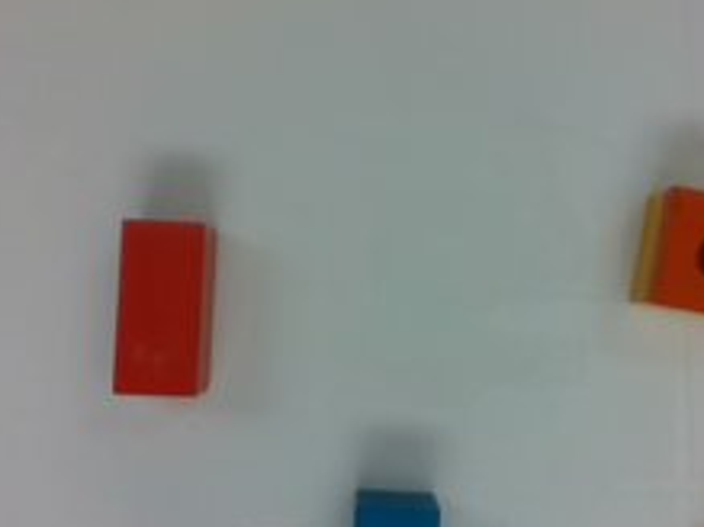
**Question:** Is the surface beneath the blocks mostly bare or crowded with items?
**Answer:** Mostly bare

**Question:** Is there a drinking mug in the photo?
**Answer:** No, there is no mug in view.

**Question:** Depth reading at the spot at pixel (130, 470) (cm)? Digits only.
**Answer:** 36.3

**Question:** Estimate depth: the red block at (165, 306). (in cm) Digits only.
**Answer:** 33.6

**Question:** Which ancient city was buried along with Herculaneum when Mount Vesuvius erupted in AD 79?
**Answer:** Pompeii was buried in that eruption.

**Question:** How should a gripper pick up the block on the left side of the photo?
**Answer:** Close the jaws across its two long sides, near the middle, and lift straight up.

